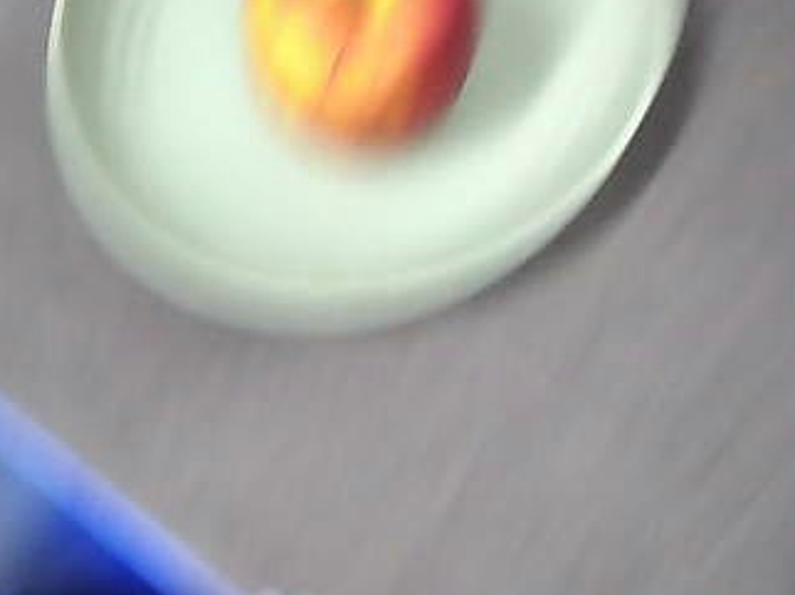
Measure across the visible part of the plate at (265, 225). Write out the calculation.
Actual size ≈ 20.5 cm
Edges: (48, 81), (660, 81)
Size in the image = 660 - 48 = 612 px
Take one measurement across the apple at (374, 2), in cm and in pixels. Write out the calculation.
Actual size ≈ 6.6 cm
Edges: (245, 2), (477, 2)
Size in the image = 477 - 245 = 232 px
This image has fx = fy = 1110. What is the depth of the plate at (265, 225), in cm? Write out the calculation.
Depth = focal length × actual size / size in the image = 1110 × 20.5 / 612 = 37.2 cm
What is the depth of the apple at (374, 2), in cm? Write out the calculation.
Depth = focal length × actual size / size in the image = 1110 × 6.6 / 232 = 31.6 cm
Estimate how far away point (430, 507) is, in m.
0.335
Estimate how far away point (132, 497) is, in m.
0.353
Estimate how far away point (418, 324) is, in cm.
35.2
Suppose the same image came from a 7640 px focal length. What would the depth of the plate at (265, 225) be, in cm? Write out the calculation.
Depth = focal length × actual size / size in the image = 7640 × 20.5 / 612 = 255.9 cm
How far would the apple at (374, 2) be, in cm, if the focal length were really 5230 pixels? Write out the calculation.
Depth = focal length × actual size / size in the image = 5230 × 6.6 / 232 = 148.8 cm
